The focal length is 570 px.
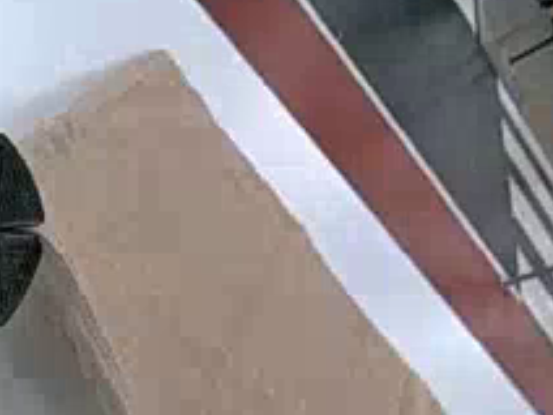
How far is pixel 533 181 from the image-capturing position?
5.460 metres

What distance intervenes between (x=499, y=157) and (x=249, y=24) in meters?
3.126

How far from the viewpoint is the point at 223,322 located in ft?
1.291

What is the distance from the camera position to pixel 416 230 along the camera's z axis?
289.2cm

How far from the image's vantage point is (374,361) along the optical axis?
508 mm

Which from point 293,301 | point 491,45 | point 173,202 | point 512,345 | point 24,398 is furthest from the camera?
point 491,45

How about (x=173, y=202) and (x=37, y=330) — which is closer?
(x=37, y=330)

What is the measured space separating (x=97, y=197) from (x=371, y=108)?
2850 mm

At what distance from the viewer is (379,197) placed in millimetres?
2704

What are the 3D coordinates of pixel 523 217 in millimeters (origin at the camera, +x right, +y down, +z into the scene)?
(1943, 88, 4634)

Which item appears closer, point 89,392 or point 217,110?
point 89,392

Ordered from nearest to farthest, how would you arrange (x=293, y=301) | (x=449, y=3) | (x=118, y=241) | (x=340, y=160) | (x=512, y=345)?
(x=118, y=241) < (x=293, y=301) < (x=340, y=160) < (x=512, y=345) < (x=449, y=3)

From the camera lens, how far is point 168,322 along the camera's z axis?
35.7 cm

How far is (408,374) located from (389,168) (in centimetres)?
248.2

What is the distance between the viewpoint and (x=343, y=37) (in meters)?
3.189

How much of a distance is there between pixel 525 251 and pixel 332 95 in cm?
236.8

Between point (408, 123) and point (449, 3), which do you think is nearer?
point (408, 123)

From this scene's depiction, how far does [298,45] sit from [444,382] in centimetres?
228.4

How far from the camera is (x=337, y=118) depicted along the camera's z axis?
2.693 meters

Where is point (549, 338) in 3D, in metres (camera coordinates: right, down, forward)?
(1.838, 0.889, 3.933)

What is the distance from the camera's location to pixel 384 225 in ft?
8.604

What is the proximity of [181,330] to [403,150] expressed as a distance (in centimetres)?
296.7

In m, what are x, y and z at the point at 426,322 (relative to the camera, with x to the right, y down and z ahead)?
(0.167, 0.130, 0.644)
